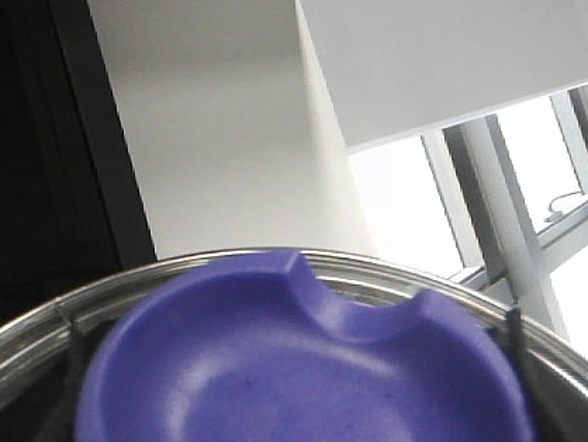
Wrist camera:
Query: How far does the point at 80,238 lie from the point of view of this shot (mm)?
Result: About 550 millimeters
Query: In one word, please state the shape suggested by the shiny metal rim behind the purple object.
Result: Round
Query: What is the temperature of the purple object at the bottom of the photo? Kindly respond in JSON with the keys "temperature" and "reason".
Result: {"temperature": null, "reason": "The temperature of the object cannot be determined from a photo."}
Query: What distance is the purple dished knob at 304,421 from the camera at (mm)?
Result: About 88 millimeters
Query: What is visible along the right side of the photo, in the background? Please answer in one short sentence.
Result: It is a window with brightly lit panes.
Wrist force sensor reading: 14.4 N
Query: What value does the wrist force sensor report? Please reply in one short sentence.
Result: The wrist force sensor reports 14.4 N.
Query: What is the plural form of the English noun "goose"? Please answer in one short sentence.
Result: The plural form of "goose" is "geese".
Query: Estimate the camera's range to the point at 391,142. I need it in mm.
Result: About 1140 millimeters
